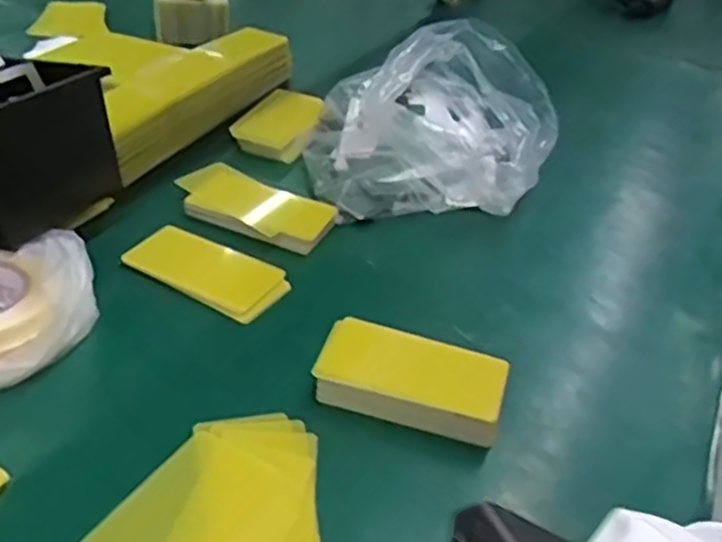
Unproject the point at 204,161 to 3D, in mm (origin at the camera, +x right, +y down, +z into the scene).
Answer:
(-179, -125, 848)

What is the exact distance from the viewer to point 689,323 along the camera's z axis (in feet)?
2.303

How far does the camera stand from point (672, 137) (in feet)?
3.438

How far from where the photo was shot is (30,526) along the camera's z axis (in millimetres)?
459

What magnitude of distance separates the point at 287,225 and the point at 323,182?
102 mm

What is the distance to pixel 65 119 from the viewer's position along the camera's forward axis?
0.658 meters

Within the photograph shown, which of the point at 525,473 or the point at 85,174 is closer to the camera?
the point at 525,473

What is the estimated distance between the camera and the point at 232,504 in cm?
48.2

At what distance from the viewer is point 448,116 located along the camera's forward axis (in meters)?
0.932

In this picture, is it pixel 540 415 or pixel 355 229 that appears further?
pixel 355 229

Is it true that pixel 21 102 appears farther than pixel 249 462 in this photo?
Yes

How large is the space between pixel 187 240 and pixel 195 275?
0.054m

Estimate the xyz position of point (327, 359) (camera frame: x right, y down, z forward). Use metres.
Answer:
(-0.025, 0.067, 0.561)

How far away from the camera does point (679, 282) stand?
752mm

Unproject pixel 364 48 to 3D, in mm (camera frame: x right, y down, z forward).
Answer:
(7, -459, 1540)

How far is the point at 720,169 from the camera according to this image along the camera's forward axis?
0.963 metres

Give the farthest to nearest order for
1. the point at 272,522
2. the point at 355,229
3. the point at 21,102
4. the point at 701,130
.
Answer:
the point at 701,130 > the point at 355,229 > the point at 21,102 > the point at 272,522

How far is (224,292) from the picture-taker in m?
0.660

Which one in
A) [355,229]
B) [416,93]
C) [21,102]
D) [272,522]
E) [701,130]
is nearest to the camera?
[272,522]

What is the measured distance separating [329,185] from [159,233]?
0.626 feet

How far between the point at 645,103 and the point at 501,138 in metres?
0.404

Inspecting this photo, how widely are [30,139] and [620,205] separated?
623mm

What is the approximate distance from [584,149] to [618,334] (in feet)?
1.220
